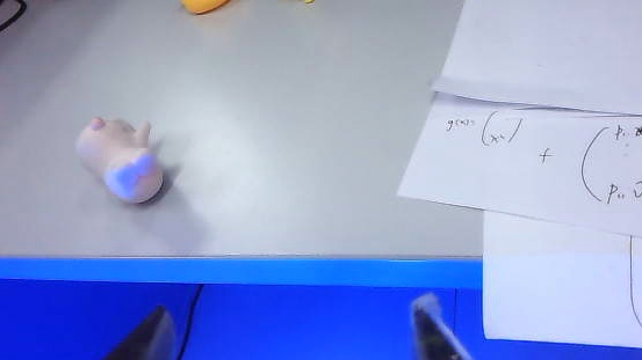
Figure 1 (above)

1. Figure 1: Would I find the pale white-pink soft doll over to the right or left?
left
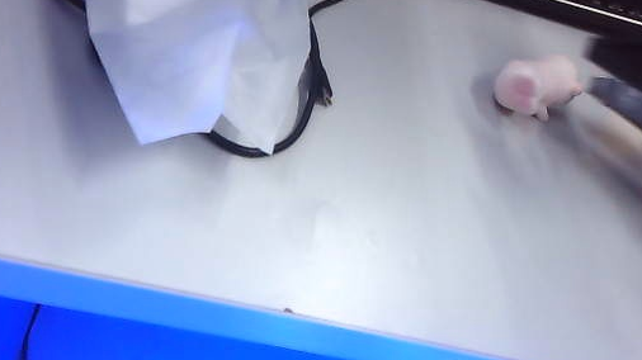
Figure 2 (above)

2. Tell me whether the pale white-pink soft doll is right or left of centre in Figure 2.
right
